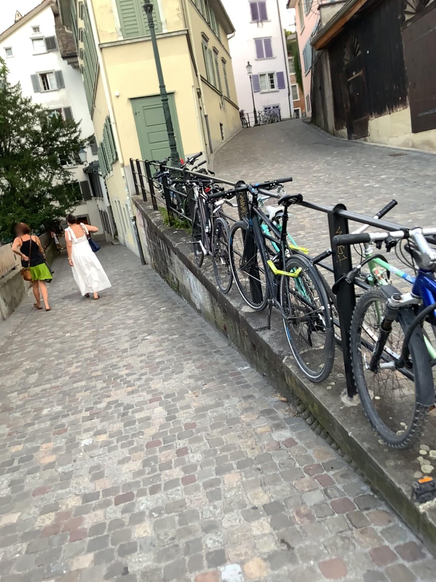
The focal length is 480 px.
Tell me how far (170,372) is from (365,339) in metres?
2.29

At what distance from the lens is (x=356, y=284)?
7.43 ft

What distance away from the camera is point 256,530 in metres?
2.06

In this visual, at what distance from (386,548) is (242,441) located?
1.09m

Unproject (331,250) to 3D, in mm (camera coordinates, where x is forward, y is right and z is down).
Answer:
(2328, 546, -190)

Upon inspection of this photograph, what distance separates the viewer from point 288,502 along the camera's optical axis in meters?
2.20

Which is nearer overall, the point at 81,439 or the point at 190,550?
the point at 190,550

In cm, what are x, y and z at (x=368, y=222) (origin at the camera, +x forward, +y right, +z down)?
(175, 54, -24)

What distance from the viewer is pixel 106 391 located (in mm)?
4070

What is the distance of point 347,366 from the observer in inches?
93.0

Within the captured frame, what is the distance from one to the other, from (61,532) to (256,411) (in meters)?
1.36

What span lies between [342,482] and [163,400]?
1.70 meters

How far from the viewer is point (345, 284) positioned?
2334 millimetres

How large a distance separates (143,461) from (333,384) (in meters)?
1.20

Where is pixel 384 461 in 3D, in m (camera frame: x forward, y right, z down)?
(2.04, 0.70, 0.73)

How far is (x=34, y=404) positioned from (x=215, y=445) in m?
1.99

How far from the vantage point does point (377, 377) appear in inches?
90.9

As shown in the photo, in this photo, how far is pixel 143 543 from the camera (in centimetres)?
211

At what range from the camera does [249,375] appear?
150 inches
